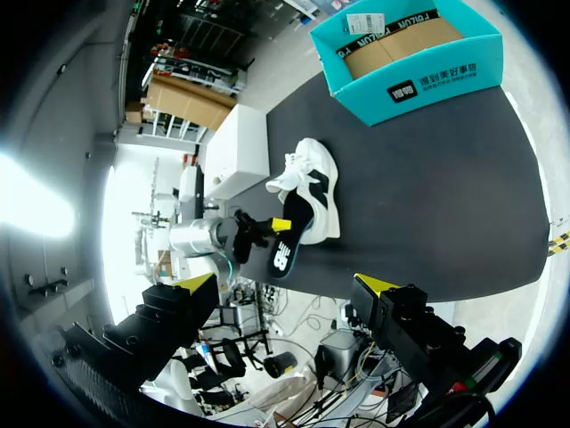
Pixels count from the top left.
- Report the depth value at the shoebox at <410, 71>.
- Its depth is about 20 cm.
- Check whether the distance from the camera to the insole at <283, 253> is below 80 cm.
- Yes.
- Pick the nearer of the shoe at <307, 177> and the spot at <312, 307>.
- The closer one is the shoe at <307, 177>.
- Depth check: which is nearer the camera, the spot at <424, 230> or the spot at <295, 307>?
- The spot at <424, 230> is closest.
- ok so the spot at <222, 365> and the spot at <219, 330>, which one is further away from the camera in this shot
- The spot at <219, 330>, by depth.
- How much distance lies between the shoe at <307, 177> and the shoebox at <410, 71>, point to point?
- I'd say 33 cm.
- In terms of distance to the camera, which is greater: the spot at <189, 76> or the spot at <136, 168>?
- The more distant is the spot at <136, 168>.
